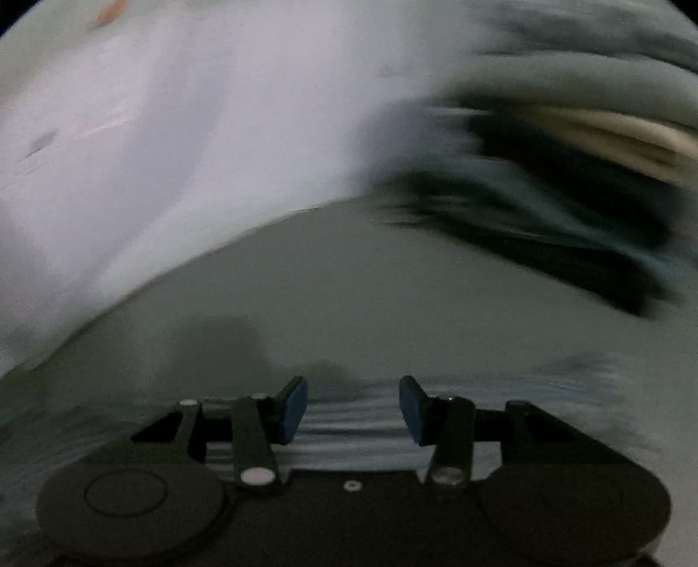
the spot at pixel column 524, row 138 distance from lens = 24 centimeters
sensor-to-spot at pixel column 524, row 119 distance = 23 centimeters
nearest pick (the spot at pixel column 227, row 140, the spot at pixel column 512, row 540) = The spot at pixel column 512, row 540
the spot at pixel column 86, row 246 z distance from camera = 33 centimeters
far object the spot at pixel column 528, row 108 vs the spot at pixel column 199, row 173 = The spot at pixel column 199, row 173
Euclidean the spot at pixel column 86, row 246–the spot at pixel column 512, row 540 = 50 centimeters
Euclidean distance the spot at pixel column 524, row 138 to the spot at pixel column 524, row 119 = 2 centimeters
